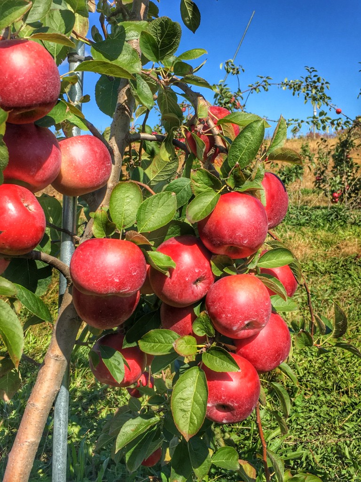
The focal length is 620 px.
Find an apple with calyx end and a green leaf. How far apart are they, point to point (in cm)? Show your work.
Apple with calyx end: pixel (108, 267), depth ≈ 61.8 cm
Green leaf: pixel (189, 402), depth ≈ 64.5 cm
Difference in the image plane ≈ 16.2 cm
Depth difference = 64.5 - 61.8 = 2.7 cm
Distance = sqrt(difference in the image plane^2 + depth difference^2) = sqrt(16.2^2 + 2.7^2) = 16.4 cm
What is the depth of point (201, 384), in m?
0.66
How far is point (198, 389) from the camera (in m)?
0.65
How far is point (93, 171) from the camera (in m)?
0.69
